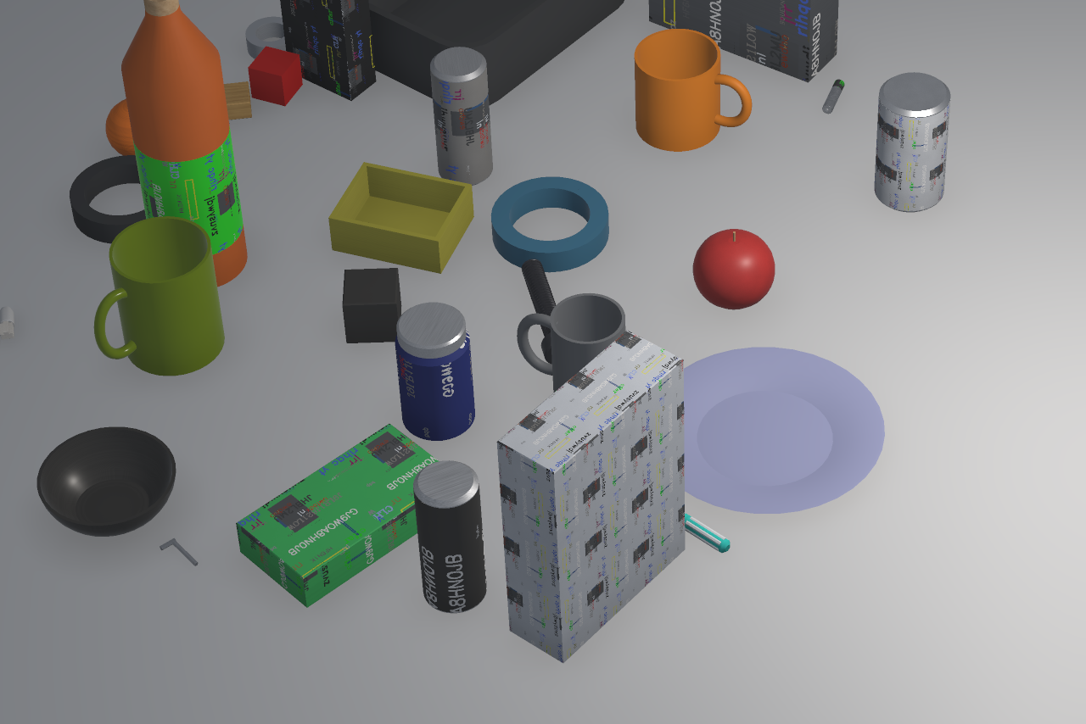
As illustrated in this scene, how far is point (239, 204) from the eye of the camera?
2782 mm

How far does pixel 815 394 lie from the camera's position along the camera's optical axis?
2655 mm

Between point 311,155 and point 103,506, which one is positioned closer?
point 103,506

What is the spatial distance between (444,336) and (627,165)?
41.3 centimetres

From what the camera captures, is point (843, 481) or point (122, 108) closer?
point (843, 481)

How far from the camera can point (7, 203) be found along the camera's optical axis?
2901 mm

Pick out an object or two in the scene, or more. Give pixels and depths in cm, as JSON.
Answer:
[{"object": "battery", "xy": [833, 96], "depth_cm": 295.8}, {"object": "can", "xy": [450, 536], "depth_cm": 242.3}]

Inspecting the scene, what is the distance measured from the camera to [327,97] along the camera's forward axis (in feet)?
9.850

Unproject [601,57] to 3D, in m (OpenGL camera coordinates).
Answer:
(0.060, 0.308, -3.034)

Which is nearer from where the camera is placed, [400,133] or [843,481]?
[843,481]

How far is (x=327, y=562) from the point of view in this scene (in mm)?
2490

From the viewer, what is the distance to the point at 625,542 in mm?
2441

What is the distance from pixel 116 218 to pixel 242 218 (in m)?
0.131

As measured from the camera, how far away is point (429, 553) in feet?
8.022

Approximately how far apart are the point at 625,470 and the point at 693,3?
77.9 cm

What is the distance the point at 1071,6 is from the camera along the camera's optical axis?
10.061 feet

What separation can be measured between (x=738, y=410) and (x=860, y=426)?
4.31 inches

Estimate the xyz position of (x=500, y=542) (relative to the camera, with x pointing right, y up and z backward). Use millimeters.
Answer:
(-36, -153, -2549)
